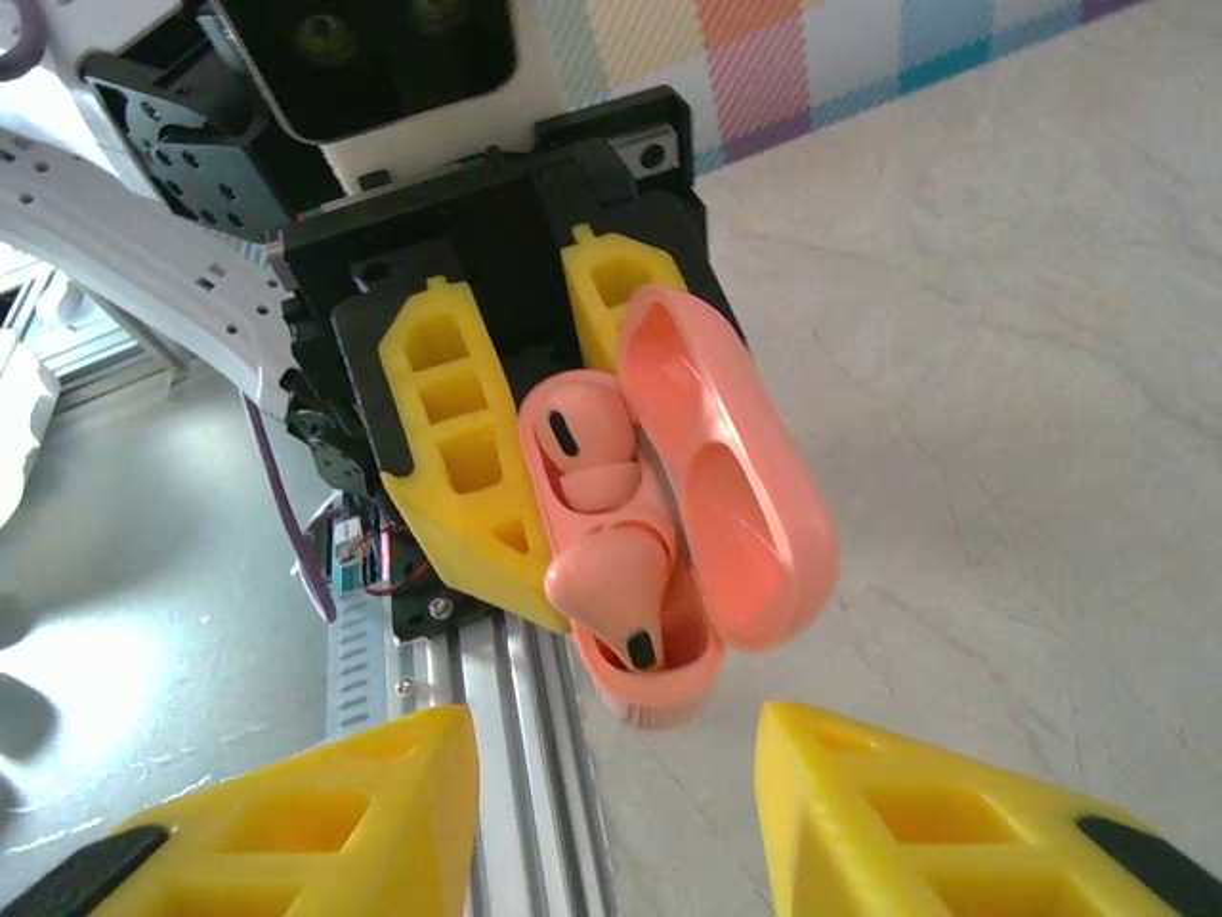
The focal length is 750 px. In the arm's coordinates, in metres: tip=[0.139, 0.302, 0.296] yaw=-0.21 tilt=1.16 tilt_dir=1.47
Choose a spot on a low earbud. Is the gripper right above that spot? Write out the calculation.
Low earbud: at (577, 436)
Spot straight below the gripper: below the image
Error right in the image ~ -0.004 m
Error up in the image ~ 0.046 m
Image right, in the arm's axes = (cos(yaw), sin(yaw)) = (cos(-0.21), sin(-0.21)) = (0.978, -0.208)
Image up, in the arm's axes = (-sin(yaw), cos(yaw)) = (0.208, 0.978)
Move = error right * image right + error up * image up = -0.004 * (0.978, -0.208) + 0.046 * (0.208, 0.978) = (0.006, 0.046) m
Goal = tip + move = (0.139, 0.302) + (0.006, 0.046) = (0.145, 0.348) m
Distance to move = sqrt(0.006**2 + 0.046**2) = 0.046 m
Lined up (within 0.02 m)? 0.046 >= 0.02, so no
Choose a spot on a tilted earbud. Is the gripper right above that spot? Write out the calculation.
Tilted earbud: at (611, 574)
Spot straight below the gripper: below the image
Error right in the image ~ 0.000 m
Error up in the image ~ 0.024 m
Image right, in the arm's axes = (cos(yaw), sin(yaw)) = (cos(-0.21), sin(-0.21)) = (0.978, -0.208)
Image up, in the arm's axes = (-sin(yaw), cos(yaw)) = (0.208, 0.978)
Move = error right * image right + error up * image up = 0.000 * (0.978, -0.208) + 0.024 * (0.208, 0.978) = (0.005, 0.023) m
Goal = tip + move = (0.139, 0.302) + (0.005, 0.023) = (0.144, 0.325) m
Distance to move = sqrt(0.005**2 + 0.023**2) = 0.024 m
Lined up (within 0.02 m)? 0.024 >= 0.02, so no
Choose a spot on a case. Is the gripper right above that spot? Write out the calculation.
Case: at (753, 478)
Spot straight below the gripper: below the image
Error right in the image ~ 0.021 m
Error up in the image ~ 0.029 m
Image right, in the arm's axes = (cos(yaw), sin(yaw)) = (cos(-0.21), sin(-0.21)) = (0.978, -0.208)
Image up, in the arm's axes = (-sin(yaw), cos(yaw)) = (0.208, 0.978)
Move = error right * image right + error up * image up = 0.021 * (0.978, -0.208) + 0.029 * (0.208, 0.978) = (0.027, 0.024) m
Goal = tip + move = (0.139, 0.302) + (0.027, 0.024) = (0.166, 0.326) m
Distance to move = sqrt(0.027**2 + 0.024**2) = 0.036 m
Lined up (within 0.02 m)? 0.036 >= 0.02, so no
